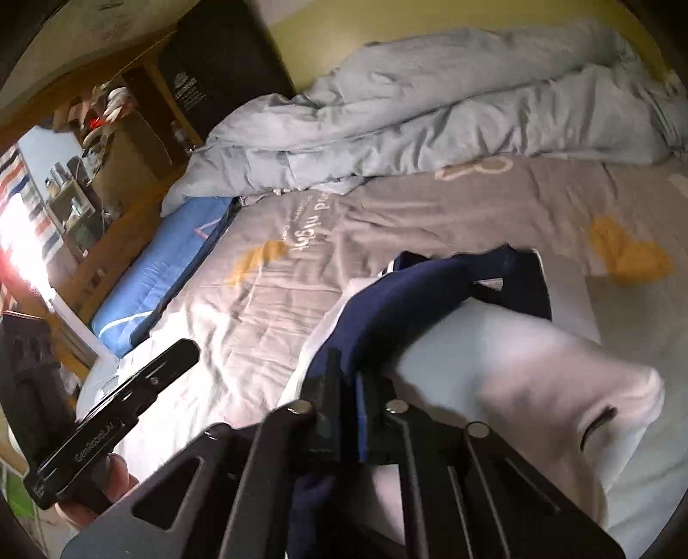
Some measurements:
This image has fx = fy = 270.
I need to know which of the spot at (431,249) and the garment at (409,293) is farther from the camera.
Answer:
the spot at (431,249)
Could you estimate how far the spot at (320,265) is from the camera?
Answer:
0.380 m
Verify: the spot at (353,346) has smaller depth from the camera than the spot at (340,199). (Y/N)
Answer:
Y
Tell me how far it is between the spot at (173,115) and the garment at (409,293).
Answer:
1.353 m
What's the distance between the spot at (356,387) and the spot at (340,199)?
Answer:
0.461 m
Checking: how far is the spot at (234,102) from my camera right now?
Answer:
0.766 m
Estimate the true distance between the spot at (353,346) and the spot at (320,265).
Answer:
0.280 m
